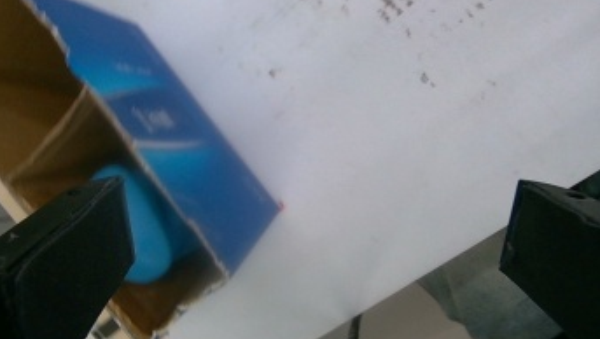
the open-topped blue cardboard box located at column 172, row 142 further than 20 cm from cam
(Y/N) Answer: Y
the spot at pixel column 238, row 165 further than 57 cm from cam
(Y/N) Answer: N
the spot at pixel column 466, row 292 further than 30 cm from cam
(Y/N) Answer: Y
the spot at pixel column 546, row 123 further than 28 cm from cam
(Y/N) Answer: Y
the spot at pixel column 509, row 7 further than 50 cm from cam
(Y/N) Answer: N
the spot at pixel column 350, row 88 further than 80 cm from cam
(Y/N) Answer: N
